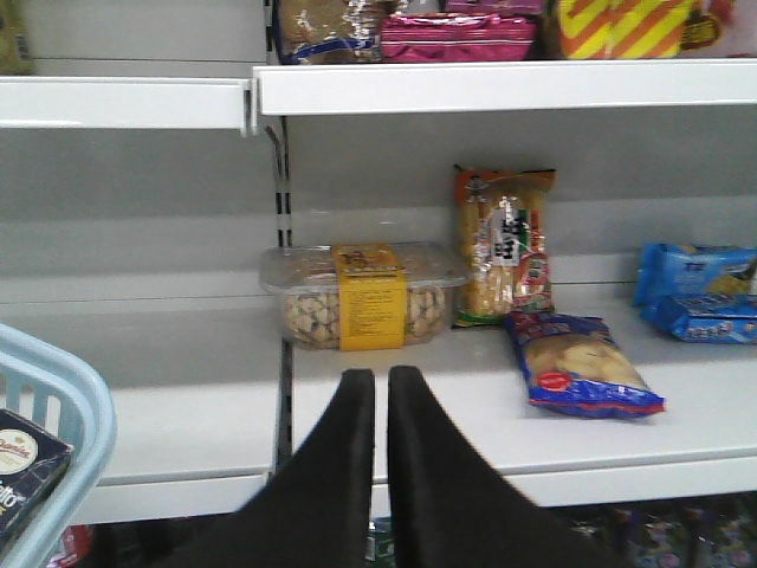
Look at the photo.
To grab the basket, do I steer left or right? Left.
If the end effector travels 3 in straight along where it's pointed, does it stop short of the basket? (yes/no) Yes.
